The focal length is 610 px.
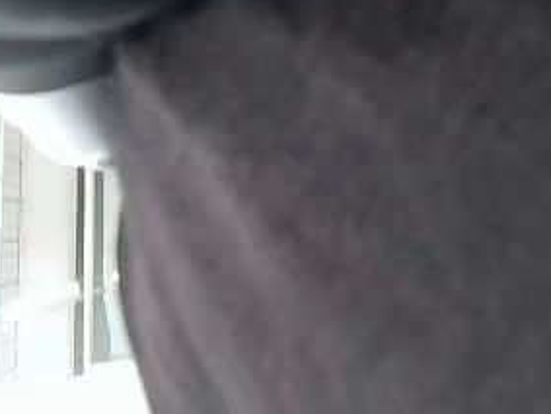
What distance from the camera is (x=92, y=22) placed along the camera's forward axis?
0.083 metres

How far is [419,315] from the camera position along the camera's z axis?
91mm

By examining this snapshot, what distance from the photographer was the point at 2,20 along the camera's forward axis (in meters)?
0.083

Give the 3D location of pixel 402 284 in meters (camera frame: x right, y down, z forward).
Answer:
(0.019, 0.012, 0.092)

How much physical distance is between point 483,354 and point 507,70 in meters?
0.041

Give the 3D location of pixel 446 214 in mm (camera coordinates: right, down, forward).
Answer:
(24, 1, 85)

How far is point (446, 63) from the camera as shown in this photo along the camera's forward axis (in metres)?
0.081

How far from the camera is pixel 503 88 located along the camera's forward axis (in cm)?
7.8

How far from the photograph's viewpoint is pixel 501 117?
7.8 cm

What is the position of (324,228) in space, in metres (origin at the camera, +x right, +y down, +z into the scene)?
(0.008, 0.003, 0.097)

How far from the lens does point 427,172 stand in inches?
3.38

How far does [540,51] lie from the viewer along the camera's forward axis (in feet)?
0.241

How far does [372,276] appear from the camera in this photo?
0.094 m
